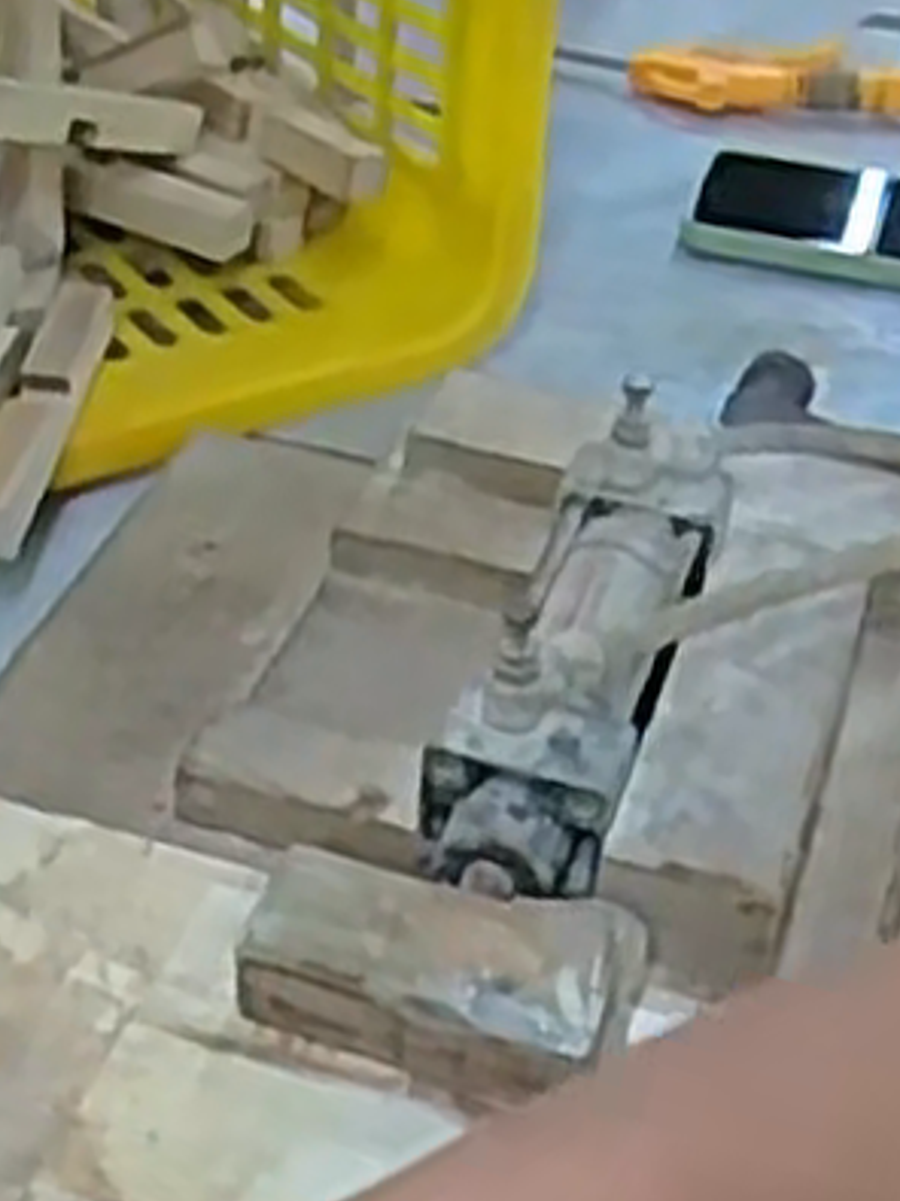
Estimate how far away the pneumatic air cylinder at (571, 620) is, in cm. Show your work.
Endpoints: (650, 388), (465, 887)
Real size ≈ 13.5 cm
Apparent size = √((650 − 465)² + (887 − 388)²) = 532 px
Focal length ≈ 2110 px
Distance = focal length × real size / apparent size = 2110 × 13.5 / 532 = 53.5 cm
